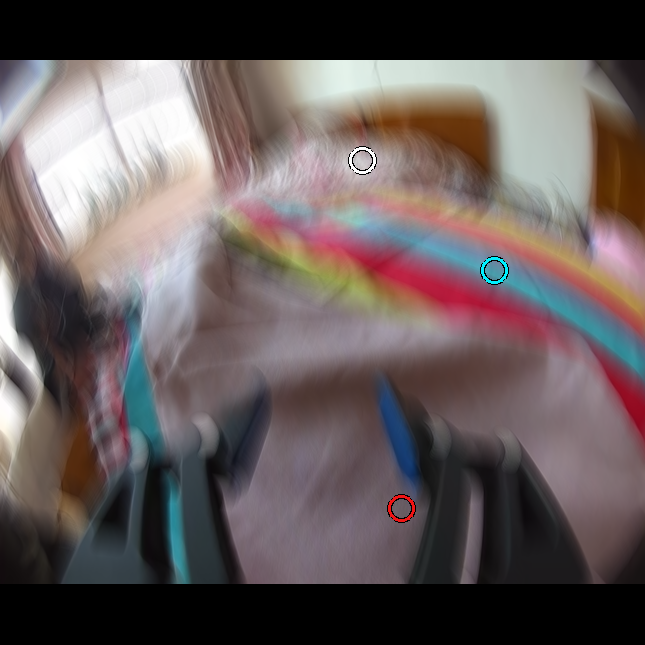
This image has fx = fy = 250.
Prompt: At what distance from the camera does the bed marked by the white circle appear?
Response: About 1110 millimeters.

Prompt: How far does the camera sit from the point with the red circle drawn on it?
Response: Its depth is about 108 millimeters.

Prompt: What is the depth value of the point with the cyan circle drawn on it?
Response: The depth is 230 millimeters.

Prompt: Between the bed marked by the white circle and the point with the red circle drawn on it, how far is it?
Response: Approximately 1415 millimeters.

